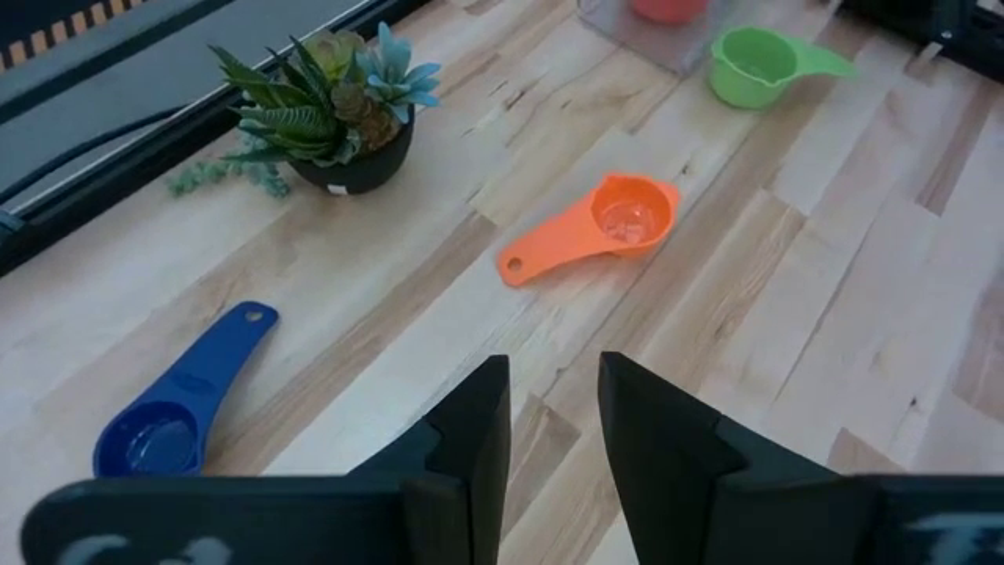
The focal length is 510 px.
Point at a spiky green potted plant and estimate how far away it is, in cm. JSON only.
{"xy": [330, 115], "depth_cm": 30.2}
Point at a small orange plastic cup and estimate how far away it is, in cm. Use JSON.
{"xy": [618, 222], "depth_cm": 38.7}
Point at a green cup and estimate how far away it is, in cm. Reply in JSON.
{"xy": [764, 57], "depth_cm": 46.4}
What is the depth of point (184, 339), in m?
0.327
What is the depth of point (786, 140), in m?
0.454
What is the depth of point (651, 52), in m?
0.492
